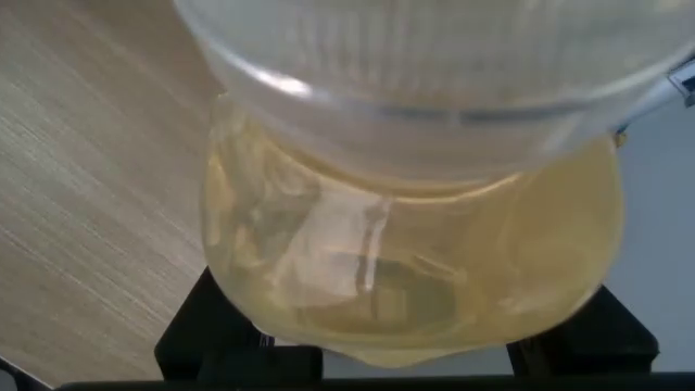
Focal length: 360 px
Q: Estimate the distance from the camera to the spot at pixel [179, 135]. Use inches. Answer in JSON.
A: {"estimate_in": 14.8}
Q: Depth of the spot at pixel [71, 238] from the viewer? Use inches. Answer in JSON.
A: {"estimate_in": 11.7}
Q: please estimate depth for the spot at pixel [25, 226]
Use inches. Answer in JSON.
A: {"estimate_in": 11.3}
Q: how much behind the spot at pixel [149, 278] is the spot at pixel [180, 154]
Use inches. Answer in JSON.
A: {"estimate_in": 2.1}
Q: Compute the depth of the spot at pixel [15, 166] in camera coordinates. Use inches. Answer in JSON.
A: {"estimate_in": 11.7}
